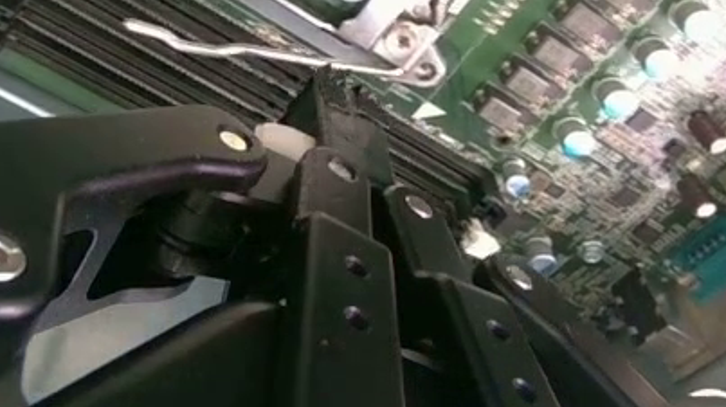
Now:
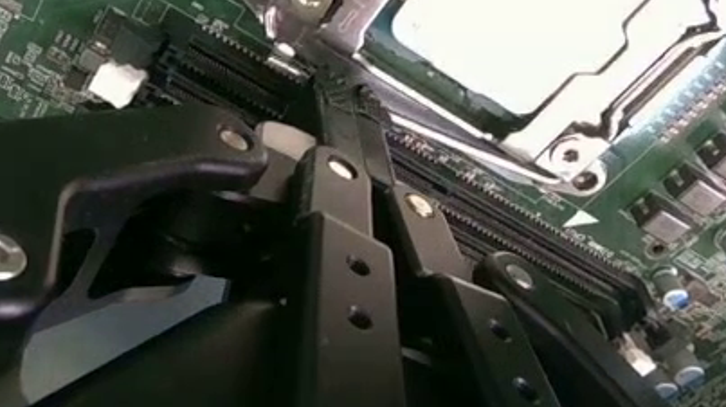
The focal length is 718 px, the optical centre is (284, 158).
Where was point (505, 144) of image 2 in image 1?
[342, 32]
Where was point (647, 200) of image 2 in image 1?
[484, 91]
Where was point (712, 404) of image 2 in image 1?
[575, 299]
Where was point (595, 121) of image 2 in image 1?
[425, 12]
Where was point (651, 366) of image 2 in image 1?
[495, 246]
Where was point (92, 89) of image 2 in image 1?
out of view
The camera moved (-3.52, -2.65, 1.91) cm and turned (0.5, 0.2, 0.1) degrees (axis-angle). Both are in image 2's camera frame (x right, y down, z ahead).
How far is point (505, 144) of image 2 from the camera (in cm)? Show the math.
In image 1: (342, 32)
Lens distortion: small
With the camera's turn undone = (342, 32) rotated by (-0.5, -0.2, -0.1) degrees = (339, 38)
Disparity in x = 339 − 505 = -166 px
Pixels from centre = 339 − 284 = 55 px
Depth = (focal length × move right − pixels from centre × move ahead) / disparity = (718 × (-3.52) − 55 × 1.91) / (-166) = (-2527.36 − 105.05) / (-166) = -2632.41 / (-166) = 15.9 cm
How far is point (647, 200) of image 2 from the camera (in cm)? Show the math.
In image 1: (484, 91)
Lens distortion: small
With the camera's turn undone = (484, 91) rotated by (-0.5, -0.2, -0.1) degrees = (481, 97)
Disparity in x = 481 − 647 = -166 px
Pixels from centre = 481 − 284 = 197 px
Depth = (focal length × move right − pixels from centre × move ahead) / disparity = (718 × (-3.52) − 197 × 1.91) / (-166) = (-2527.36 − 376.27) / (-166) = -2903.63 / (-166) = 17.5 cm
